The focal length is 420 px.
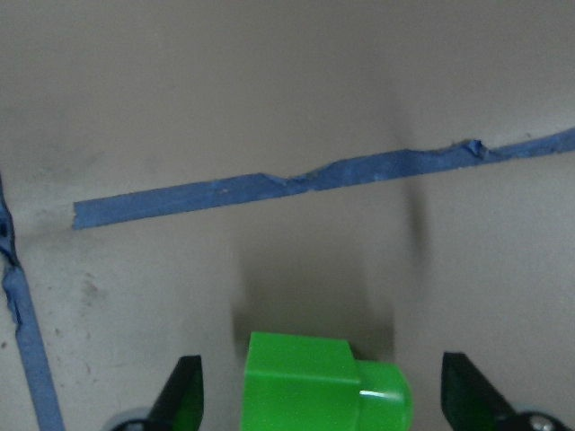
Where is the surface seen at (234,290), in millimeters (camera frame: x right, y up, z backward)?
(-21, -29, -162)

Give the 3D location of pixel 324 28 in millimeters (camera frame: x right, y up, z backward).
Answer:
(13, 66, -148)

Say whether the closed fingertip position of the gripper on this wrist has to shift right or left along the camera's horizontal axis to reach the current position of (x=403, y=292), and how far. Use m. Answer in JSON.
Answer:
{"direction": "right", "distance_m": 0.033}

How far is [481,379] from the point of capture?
125mm

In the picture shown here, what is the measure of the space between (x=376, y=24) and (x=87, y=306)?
0.151 m

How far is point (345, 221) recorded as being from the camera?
158 millimetres

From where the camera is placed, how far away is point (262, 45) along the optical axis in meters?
0.149

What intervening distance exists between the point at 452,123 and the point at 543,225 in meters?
0.053

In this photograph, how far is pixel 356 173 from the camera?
0.510 feet

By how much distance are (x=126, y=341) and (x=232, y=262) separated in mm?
53

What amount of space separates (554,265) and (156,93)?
16.3 centimetres

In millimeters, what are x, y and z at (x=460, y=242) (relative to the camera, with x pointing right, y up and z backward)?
(65, -10, -159)

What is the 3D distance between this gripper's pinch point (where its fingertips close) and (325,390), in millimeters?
27

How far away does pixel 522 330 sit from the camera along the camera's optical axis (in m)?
0.165

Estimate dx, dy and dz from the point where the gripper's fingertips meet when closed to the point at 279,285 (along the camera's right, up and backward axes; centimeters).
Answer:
(-1.5, 3.0, -0.1)

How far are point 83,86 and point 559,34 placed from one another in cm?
17.2

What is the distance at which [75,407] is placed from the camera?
0.168 m

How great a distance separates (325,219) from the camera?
15.8 cm

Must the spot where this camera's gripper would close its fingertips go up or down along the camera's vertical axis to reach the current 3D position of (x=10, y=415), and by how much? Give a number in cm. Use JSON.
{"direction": "down", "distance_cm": 2.4}

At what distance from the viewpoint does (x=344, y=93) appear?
151 mm

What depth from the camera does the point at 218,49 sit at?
0.149 meters

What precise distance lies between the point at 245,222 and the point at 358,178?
0.149ft
